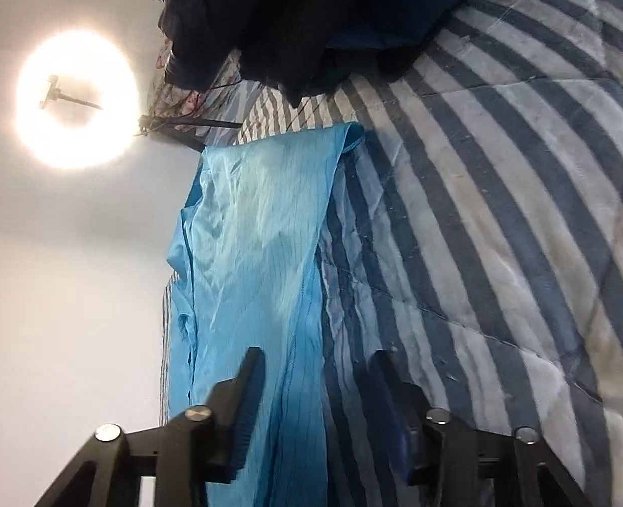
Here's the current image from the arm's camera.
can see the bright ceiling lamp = yes
